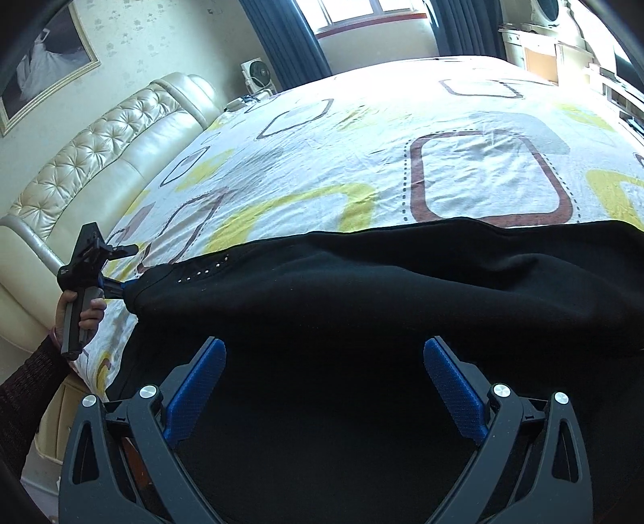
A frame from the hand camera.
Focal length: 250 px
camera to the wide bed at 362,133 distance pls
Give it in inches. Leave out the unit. 15.0
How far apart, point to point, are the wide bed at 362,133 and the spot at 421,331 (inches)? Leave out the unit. 14.7
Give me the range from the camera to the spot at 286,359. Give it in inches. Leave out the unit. 7.1
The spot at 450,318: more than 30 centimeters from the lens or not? no
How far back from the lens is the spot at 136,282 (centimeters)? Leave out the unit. 27.9
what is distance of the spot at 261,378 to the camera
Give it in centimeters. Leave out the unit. 17.8
